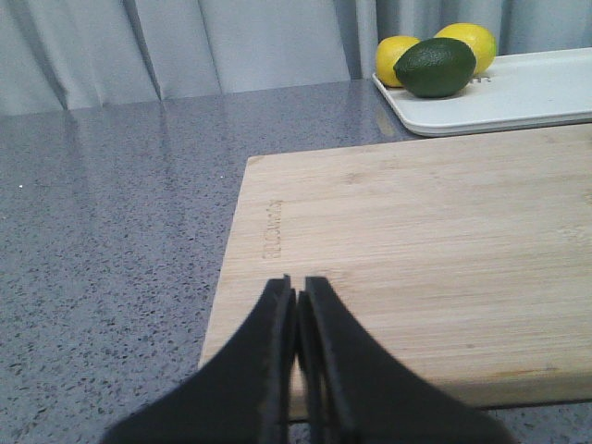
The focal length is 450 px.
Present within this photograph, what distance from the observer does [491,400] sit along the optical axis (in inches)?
6.41

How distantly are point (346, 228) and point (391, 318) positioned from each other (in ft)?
0.255

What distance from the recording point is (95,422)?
17.8 cm

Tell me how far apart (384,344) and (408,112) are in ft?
1.134

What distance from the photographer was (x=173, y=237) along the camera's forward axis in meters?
0.301

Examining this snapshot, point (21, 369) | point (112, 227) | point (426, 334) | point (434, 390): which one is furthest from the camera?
point (112, 227)

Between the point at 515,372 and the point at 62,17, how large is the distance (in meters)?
0.645

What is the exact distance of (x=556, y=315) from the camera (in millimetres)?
182

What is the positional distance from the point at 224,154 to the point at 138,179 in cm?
8.4

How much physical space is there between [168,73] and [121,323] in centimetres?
47.5

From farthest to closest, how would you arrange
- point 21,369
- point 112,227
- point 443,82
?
point 443,82
point 112,227
point 21,369

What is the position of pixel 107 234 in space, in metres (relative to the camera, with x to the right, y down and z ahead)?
(-0.131, 0.023, 0.315)

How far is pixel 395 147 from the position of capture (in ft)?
1.191

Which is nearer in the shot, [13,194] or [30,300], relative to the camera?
[30,300]

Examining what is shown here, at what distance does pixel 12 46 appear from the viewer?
0.606 m

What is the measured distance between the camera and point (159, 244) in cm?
29.5

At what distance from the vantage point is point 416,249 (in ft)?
0.765

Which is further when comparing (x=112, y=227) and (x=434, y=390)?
(x=112, y=227)

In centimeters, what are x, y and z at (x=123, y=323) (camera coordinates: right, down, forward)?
(-8.7, 6.1, 22.9)

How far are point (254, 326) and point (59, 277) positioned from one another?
228mm

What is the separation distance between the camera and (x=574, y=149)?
1.071ft

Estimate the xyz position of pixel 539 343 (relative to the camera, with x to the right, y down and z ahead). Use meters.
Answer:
(0.090, 0.053, 0.170)

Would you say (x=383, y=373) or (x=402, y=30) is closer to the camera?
(x=383, y=373)
